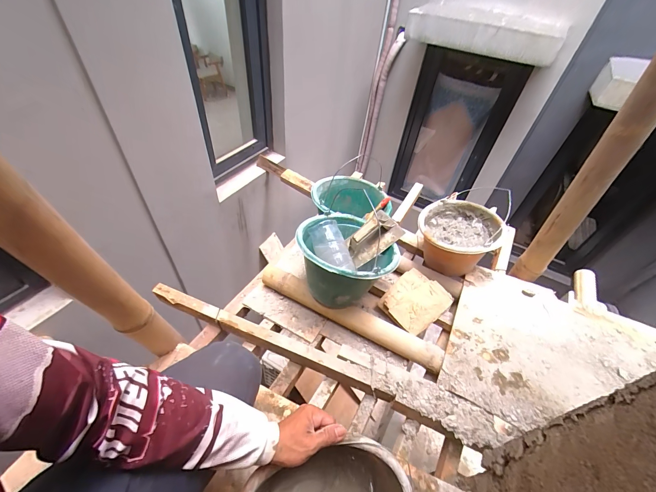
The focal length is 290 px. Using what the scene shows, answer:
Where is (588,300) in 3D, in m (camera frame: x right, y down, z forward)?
(0.876, 0.184, 0.983)

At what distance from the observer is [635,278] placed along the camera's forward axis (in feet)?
5.927

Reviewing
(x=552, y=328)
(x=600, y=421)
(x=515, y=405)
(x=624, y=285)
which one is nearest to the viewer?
(x=600, y=421)

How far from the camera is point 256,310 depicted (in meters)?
0.859

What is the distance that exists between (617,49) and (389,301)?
5.139ft

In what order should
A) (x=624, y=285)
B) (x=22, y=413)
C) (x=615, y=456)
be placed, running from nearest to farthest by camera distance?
(x=22, y=413), (x=615, y=456), (x=624, y=285)

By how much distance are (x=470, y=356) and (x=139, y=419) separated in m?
0.695

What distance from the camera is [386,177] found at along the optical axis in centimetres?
249.6

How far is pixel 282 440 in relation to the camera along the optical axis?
16.64 inches

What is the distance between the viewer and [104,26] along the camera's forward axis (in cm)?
94.8

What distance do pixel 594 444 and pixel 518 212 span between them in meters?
2.039

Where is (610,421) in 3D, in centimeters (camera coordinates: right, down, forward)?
(32.3, 20.1, 33.4)

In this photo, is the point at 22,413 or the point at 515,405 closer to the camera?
the point at 22,413

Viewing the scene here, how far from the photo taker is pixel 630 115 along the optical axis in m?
0.619

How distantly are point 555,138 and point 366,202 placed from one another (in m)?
1.388

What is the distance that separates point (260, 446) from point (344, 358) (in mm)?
353

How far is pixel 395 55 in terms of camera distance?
1.673 m

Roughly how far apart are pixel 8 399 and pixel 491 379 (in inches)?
31.92

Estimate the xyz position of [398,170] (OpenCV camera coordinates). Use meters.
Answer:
(0.588, -0.631, 2.426)

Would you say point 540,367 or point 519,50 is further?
point 519,50

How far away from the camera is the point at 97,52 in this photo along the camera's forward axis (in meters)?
0.955

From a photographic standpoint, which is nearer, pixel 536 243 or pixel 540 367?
pixel 540 367

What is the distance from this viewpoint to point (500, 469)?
1.666ft
